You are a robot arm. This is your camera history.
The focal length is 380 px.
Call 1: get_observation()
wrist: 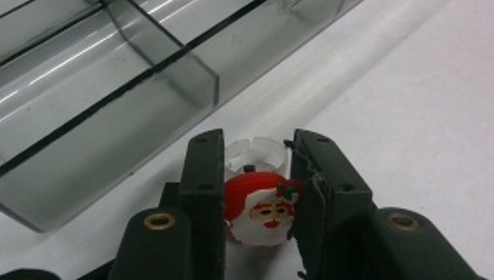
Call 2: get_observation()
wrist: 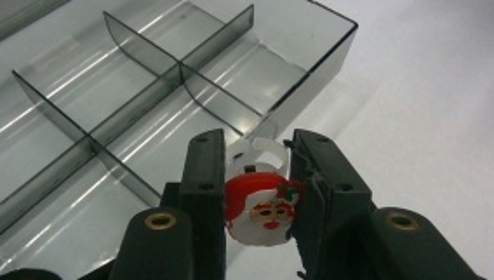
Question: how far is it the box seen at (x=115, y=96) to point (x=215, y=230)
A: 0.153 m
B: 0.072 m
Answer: A

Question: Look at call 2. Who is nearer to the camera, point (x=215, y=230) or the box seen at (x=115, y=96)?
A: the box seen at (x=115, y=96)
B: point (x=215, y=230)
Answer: B

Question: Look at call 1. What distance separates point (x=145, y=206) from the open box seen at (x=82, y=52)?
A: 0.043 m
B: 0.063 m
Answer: B

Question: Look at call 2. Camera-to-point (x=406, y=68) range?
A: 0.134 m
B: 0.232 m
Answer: B

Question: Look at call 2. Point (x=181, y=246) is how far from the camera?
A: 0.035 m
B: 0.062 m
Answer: B

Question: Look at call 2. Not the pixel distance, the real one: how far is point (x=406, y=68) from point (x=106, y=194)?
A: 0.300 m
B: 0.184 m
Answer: B

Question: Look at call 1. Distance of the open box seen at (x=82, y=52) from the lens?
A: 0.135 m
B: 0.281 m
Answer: A

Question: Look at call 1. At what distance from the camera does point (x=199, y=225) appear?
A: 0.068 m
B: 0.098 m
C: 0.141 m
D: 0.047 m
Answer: A

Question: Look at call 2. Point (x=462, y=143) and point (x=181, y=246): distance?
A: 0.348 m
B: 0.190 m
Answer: B

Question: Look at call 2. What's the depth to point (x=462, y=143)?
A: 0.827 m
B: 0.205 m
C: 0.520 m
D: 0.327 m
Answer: B

